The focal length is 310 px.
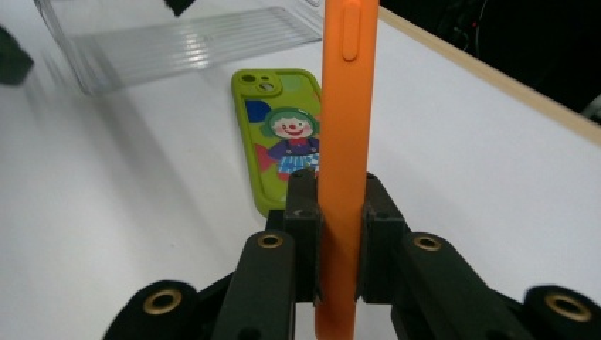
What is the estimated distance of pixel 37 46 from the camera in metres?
0.271

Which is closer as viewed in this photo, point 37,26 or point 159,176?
point 159,176

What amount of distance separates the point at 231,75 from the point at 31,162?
0.533 ft

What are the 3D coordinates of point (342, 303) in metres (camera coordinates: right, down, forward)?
(0.011, 0.036, 0.083)

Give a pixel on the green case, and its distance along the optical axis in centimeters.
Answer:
(274, 121), 23.5 centimeters

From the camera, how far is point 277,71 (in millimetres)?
279

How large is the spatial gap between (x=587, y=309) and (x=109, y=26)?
391mm

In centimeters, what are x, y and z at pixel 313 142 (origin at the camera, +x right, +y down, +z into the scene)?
(1.0, -2.0, 22.5)

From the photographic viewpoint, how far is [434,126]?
0.280 metres

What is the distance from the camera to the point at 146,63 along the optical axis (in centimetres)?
27.7

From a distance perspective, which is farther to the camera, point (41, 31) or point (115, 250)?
point (41, 31)

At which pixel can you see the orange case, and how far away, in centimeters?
(345,133), 7.3 centimeters

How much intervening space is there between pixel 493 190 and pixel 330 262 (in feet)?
0.685

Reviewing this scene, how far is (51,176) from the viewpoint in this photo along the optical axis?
188 millimetres

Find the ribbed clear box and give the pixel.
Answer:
(192,43)

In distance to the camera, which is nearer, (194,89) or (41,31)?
(194,89)

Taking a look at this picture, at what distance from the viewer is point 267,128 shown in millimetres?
229

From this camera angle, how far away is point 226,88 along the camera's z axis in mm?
270

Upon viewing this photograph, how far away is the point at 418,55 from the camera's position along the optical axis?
37.1 cm

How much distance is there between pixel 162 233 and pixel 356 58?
0.152m
